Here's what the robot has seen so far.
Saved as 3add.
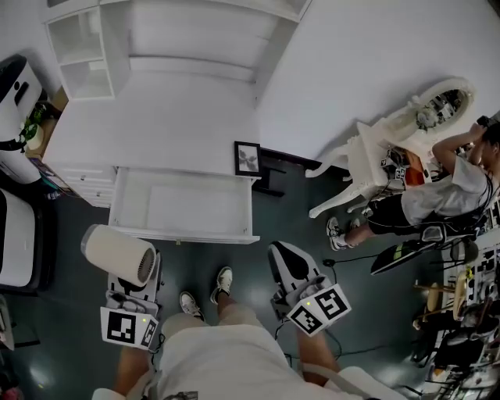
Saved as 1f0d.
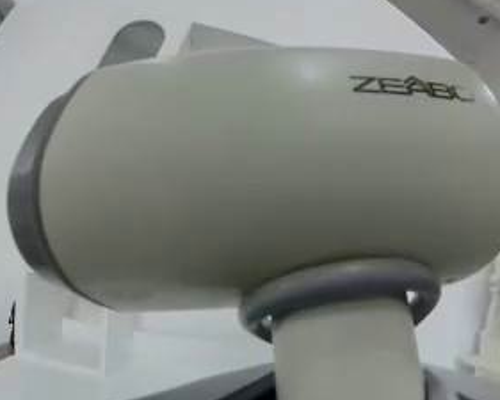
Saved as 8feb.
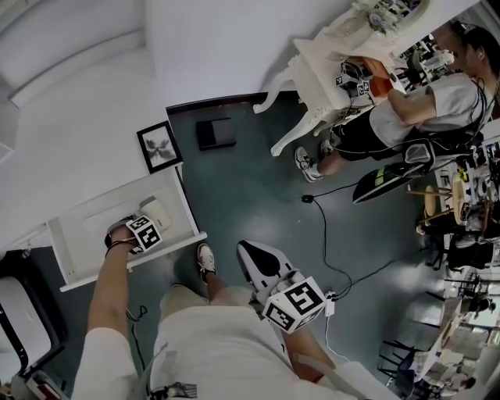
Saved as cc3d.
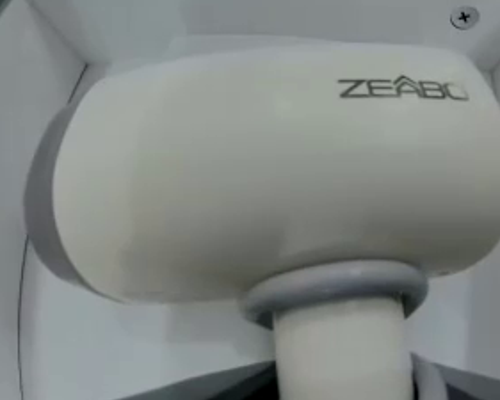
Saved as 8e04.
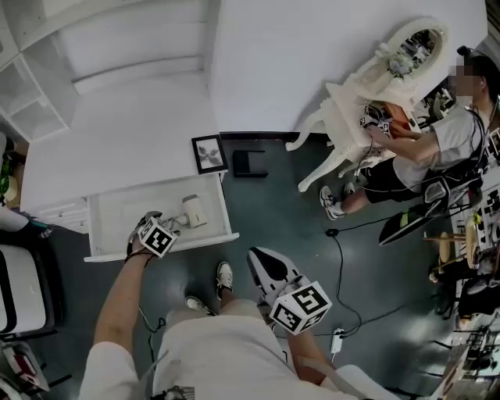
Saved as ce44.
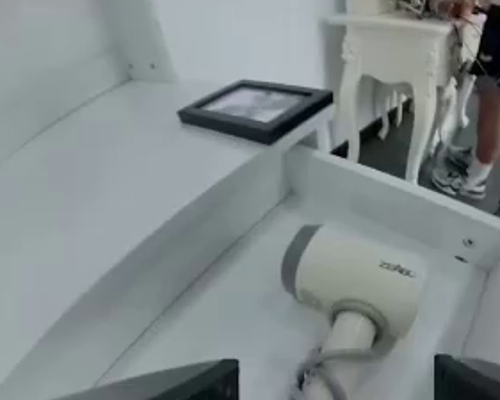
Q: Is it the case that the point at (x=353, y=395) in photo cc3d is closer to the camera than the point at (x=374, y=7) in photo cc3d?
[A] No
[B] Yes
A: [B]
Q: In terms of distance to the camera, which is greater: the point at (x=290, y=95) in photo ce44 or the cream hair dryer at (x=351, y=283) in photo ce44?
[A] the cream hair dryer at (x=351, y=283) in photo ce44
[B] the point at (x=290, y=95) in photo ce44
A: [B]
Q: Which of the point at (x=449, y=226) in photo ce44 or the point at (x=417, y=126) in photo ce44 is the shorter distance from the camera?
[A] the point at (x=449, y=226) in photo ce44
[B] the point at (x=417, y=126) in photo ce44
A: [A]
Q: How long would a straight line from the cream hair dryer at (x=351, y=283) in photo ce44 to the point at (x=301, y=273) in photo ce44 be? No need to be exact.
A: 4 cm
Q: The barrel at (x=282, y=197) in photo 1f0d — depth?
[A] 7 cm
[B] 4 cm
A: [A]
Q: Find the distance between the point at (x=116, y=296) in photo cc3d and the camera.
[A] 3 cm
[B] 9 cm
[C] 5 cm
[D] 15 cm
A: [B]
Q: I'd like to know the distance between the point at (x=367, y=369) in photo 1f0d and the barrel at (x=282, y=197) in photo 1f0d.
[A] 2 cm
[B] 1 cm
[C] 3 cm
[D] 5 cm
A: [D]
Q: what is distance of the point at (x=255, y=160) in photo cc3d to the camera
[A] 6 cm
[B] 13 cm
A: [A]
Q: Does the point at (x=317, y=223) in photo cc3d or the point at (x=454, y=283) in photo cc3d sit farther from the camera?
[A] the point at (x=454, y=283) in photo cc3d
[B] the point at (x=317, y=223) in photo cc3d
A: [A]
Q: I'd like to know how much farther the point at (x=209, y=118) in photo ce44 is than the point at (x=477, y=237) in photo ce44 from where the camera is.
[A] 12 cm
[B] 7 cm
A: [A]
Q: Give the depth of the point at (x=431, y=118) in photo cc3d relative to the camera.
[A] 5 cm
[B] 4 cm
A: [A]
